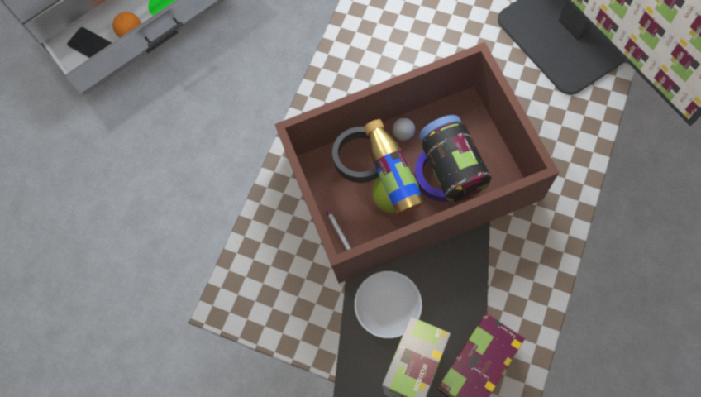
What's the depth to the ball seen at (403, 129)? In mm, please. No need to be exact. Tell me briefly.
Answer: 1148 millimetres or so.
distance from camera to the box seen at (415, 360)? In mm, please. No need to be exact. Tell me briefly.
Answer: Somewhere near 873 millimetres.
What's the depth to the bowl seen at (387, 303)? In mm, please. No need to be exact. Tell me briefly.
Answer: The camera is 1080 millimetres from the bowl seen at (387, 303).
